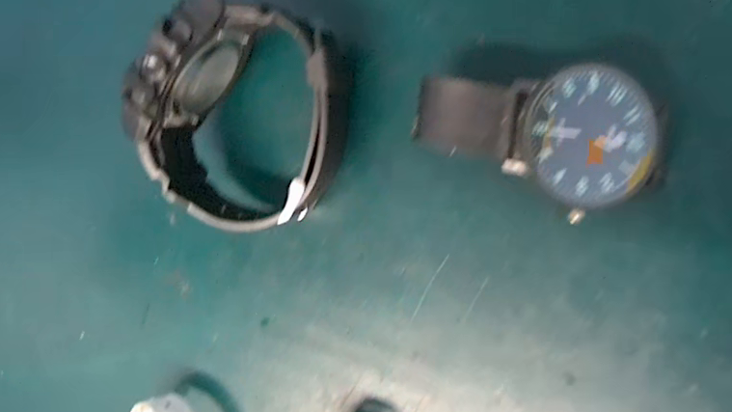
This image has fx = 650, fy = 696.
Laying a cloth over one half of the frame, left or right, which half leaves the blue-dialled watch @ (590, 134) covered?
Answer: Right
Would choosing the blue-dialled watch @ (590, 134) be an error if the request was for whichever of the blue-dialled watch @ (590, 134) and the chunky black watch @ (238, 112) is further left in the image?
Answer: Yes
